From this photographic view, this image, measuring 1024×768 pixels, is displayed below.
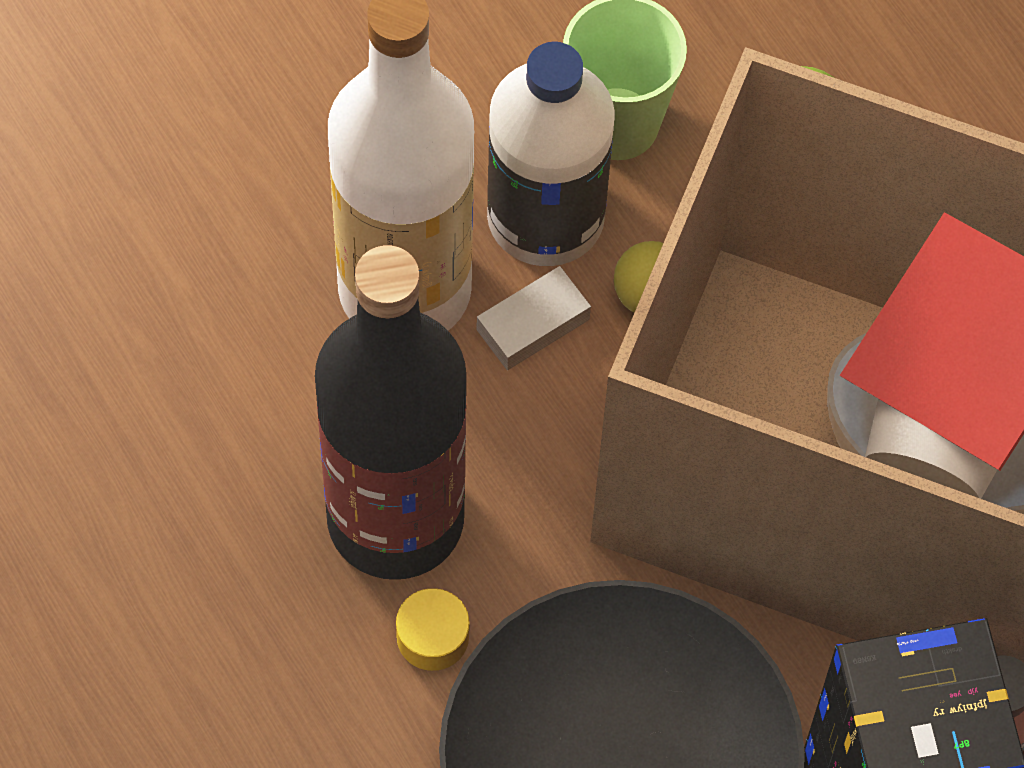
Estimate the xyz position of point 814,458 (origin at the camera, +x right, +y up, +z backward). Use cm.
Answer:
(14.8, -3.6, -164.1)

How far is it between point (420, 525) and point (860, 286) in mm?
303

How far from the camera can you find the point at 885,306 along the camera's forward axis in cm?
172.5

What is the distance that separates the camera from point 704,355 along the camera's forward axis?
6.211ft

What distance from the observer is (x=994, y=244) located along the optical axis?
5.615ft

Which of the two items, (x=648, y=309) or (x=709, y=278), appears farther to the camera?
(x=709, y=278)

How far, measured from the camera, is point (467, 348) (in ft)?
6.219

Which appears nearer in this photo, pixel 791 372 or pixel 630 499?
pixel 630 499

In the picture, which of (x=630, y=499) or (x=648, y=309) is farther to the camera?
(x=630, y=499)

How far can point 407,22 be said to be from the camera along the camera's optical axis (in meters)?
1.635

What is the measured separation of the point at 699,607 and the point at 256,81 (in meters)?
0.426

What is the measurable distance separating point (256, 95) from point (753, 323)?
1.052 feet

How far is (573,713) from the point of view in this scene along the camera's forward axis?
1803 mm

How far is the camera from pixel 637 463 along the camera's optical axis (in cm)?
172.8

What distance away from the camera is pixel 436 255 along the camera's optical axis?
1803mm

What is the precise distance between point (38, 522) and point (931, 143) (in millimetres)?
529

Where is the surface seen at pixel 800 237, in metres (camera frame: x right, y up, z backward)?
(0.160, 0.082, -1.871)

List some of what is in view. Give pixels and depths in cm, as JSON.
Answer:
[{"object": "tile", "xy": [953, 343], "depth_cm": 170.6}, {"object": "bottle", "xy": [404, 164], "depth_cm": 171.4}]
